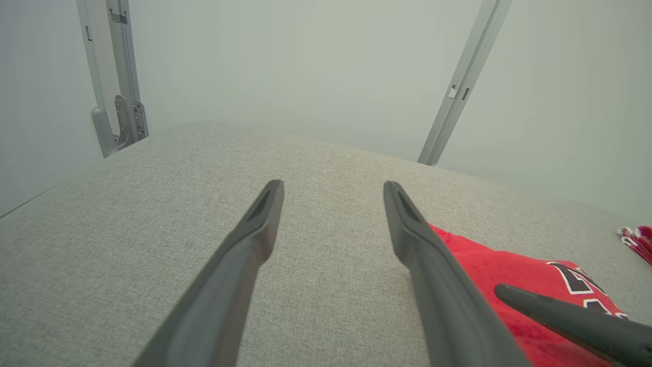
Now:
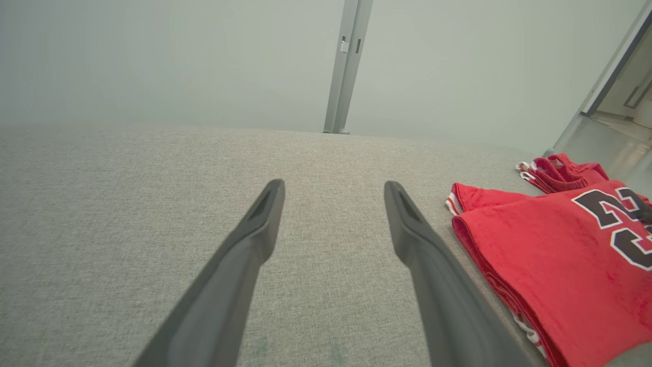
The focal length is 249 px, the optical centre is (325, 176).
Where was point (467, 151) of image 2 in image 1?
[567, 206]
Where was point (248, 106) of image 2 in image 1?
[356, 132]
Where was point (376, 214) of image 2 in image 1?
[478, 236]
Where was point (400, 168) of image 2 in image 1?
[499, 207]
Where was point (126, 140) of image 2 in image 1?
[292, 145]
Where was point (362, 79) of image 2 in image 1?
[464, 123]
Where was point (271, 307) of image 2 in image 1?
[404, 272]
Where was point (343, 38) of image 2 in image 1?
[453, 86]
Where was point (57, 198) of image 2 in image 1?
[264, 174]
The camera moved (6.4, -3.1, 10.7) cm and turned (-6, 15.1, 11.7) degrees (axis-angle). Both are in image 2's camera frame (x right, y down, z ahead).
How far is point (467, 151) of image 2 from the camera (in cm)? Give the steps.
In image 1: (567, 206)
Lens distortion: too large to triangulate
Estimated depth ≈ 47.7 cm
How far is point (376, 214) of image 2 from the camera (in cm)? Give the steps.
In image 1: (478, 236)
Lens distortion: small
Without the rotation = (478, 236) rotated by (6, -15.1, -11.7) degrees = (403, 182)
Shift in y = 182 - 214 = -32 px
Pixels from centre = 182 - 176 = 6 px
Depth = (focal length · move down - pixels from centre · move ahead) / shift = (249 · (-3.1) - 6 · 10.7) / (-32) = (-771.9 - 64.2) / (-32) = -836.1 / (-32) = 26.1 cm
